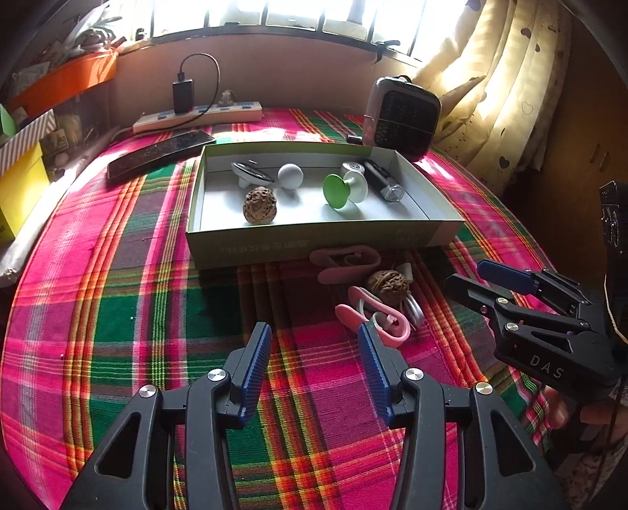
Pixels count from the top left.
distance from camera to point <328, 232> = 164 mm.
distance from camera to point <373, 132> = 319 mm.
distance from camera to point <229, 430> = 100 mm.
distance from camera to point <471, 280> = 136 mm.
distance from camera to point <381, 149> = 279 mm.
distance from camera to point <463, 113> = 503 mm.
